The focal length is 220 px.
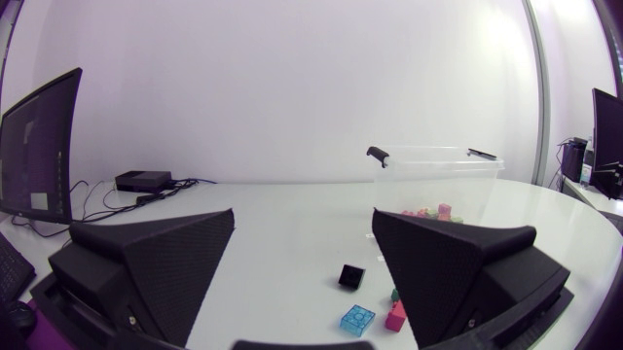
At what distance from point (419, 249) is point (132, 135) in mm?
1086

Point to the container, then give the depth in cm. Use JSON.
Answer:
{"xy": [438, 180], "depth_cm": 33.2}

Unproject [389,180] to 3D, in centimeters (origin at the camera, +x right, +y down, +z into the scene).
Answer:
(15.1, 3.8, 36.1)

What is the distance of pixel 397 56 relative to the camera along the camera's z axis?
0.726 meters

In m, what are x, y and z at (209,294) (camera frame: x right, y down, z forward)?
(-0.139, 0.204, 0.265)

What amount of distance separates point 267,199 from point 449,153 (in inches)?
21.08

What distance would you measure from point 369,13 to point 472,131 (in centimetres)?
68.2

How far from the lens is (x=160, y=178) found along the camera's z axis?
0.683m

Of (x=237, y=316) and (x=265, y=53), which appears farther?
(x=265, y=53)

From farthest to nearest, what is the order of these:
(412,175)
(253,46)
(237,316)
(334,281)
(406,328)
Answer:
1. (253,46)
2. (412,175)
3. (334,281)
4. (237,316)
5. (406,328)

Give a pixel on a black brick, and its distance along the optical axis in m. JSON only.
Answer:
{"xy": [351, 277], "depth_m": 0.290}

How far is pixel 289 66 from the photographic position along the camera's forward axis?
2.417ft

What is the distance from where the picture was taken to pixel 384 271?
1.040 feet

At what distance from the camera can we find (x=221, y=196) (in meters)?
0.669

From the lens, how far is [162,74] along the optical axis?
73.2cm

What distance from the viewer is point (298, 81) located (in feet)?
2.453

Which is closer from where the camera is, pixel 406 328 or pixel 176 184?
pixel 406 328

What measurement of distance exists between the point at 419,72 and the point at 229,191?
2.763 ft

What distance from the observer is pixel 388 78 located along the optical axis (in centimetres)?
74.4
